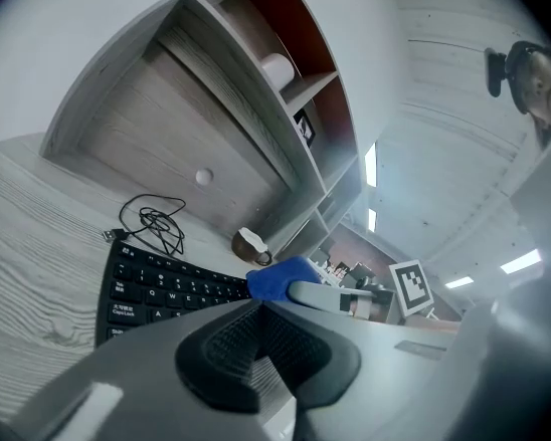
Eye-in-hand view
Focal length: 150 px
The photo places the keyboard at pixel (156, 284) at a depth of 107 millimeters.
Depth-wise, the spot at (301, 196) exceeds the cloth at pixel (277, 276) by 385 millimeters.
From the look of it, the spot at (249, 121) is 361 millimeters from the camera.
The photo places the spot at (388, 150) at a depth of 2111 millimeters.
